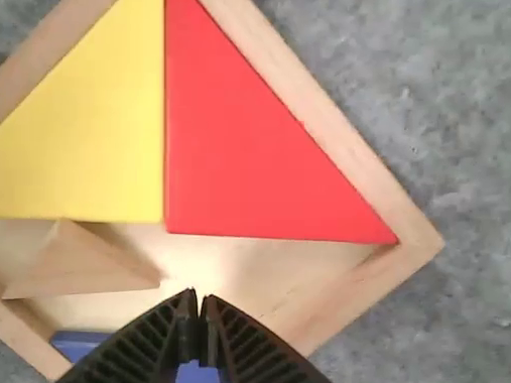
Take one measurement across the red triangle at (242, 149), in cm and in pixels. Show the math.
Real size ≈ 4.7 cm
Opposite edges: (165, 215), (288, 111)
Size in pixels = √((288 - 165)² + (215 - 111)²) = 161 px
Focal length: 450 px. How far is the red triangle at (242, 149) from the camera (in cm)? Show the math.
Depth = focal length × real size / size in pixels = 450 × 4.7 / 161 = 13.1 cm
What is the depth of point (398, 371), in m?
0.157
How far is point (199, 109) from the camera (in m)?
0.129
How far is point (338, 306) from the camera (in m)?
0.147
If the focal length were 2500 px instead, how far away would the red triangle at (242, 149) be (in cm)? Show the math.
Depth = focal length × real size / size in pixels = 2500 × 4.7 / 161 = 73.0 cm
